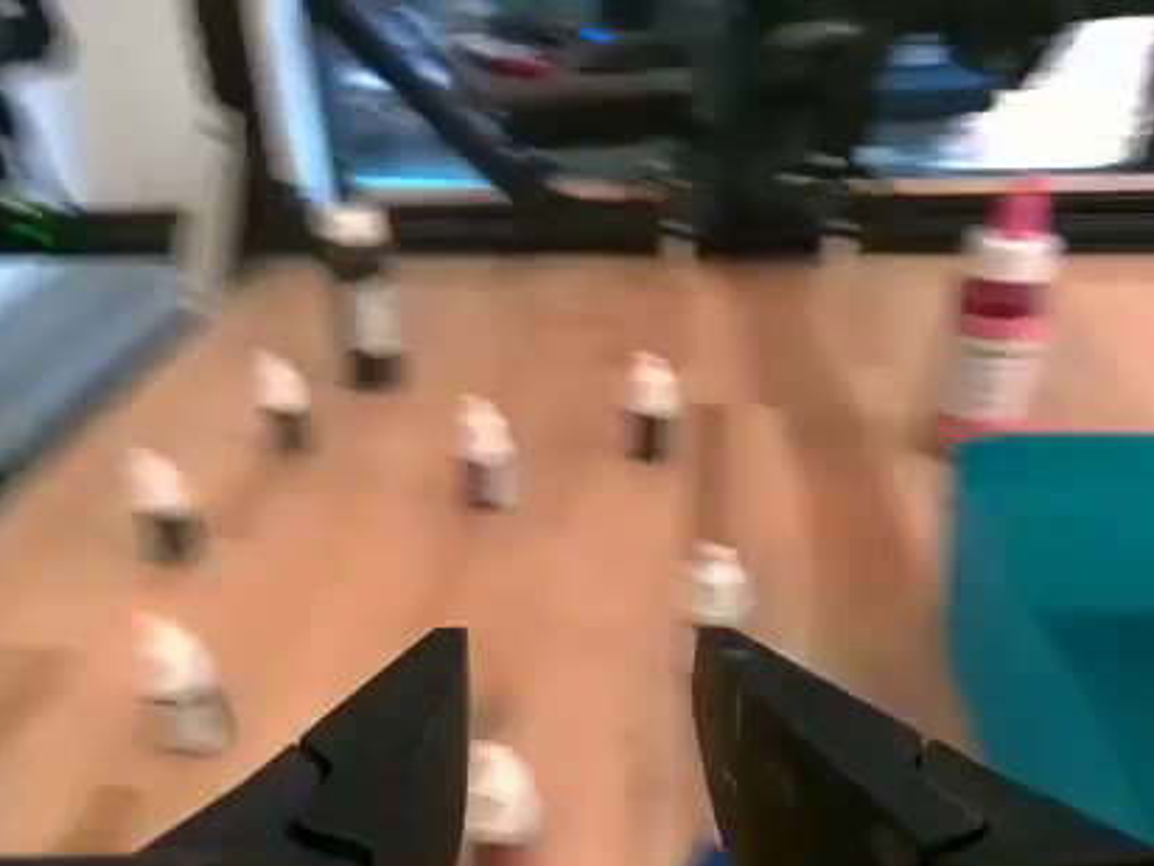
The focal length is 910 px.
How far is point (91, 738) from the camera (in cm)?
29.9
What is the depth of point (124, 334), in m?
0.59
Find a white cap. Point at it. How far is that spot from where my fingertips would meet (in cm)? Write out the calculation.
Where the fingertips would meet: pixel (596, 662), depth ~ 10.9 cm
White cap: pixel (499, 783), depth ~ 23.2 cm
Forward = object depth - fingertip depth = 23.2 - 10.9 = 12.3 cm
Right of the fingertips ~ -1.3 cm
Down from the fingertips ~ 5.2 cm
Distance = sqrt(forward**2 + right**2 + down**2) = sqrt(12.3**2 + (-1.3)**2 + 5.2**2) = 13.4 cm
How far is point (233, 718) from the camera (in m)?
0.30
